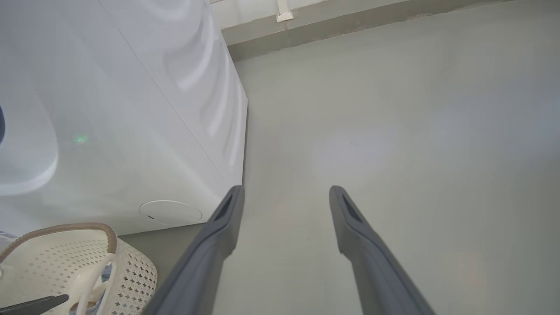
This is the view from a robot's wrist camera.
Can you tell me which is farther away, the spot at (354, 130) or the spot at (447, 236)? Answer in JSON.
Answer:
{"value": "spot at (354, 130)"}
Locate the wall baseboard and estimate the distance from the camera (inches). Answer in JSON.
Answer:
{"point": [349, 26], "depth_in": 29}
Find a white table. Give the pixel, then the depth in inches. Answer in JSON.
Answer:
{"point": null, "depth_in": null}
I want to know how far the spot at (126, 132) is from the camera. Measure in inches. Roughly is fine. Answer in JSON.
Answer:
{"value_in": 9}
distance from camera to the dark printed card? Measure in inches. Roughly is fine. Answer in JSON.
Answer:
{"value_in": null}
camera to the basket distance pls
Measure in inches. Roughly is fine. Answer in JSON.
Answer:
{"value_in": 13}
